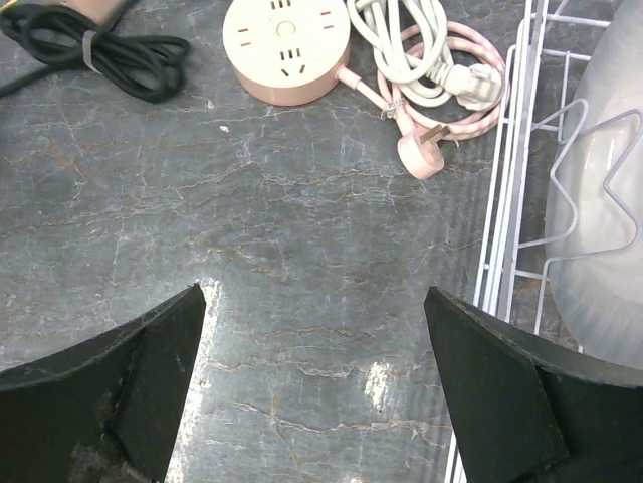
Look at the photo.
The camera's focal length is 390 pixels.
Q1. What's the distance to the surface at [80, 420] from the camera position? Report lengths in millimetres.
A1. The camera is 72 mm from the surface at [80, 420].

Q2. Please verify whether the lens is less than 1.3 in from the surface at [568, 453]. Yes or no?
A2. no

